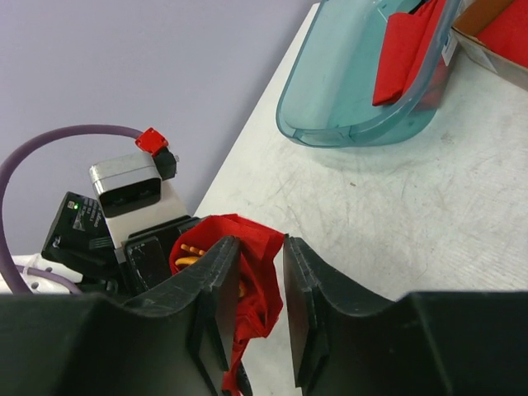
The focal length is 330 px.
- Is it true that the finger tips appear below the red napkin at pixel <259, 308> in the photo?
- no
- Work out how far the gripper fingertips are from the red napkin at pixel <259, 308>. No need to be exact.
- 4 cm
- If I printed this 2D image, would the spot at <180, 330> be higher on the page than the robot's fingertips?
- no
